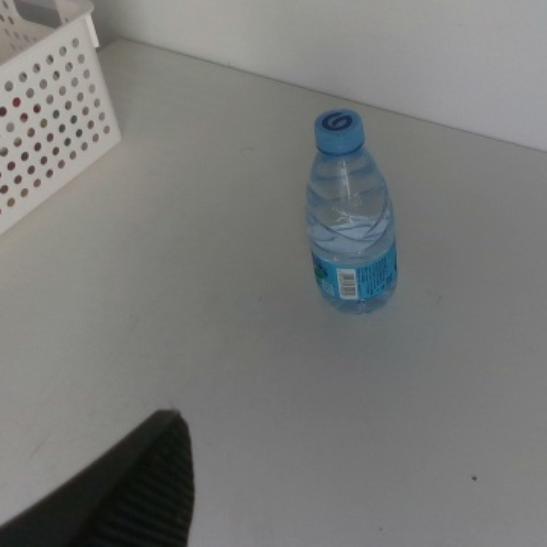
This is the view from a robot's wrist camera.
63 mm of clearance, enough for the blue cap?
Yes.
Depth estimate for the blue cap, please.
~437 mm.
